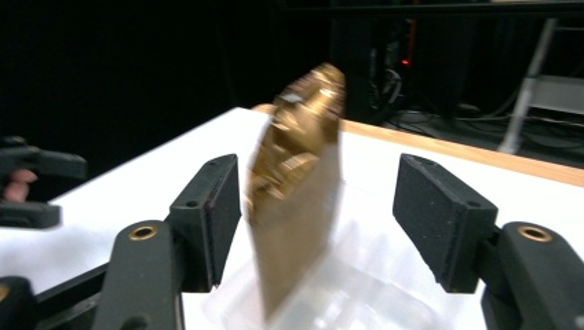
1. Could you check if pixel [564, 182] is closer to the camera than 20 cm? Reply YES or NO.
NO
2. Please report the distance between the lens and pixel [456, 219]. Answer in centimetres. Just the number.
7.3
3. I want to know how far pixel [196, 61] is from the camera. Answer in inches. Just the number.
49.3
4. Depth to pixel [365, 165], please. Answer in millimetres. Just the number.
429
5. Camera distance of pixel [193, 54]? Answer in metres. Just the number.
1.238
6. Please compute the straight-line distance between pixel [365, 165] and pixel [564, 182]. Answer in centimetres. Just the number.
23.7
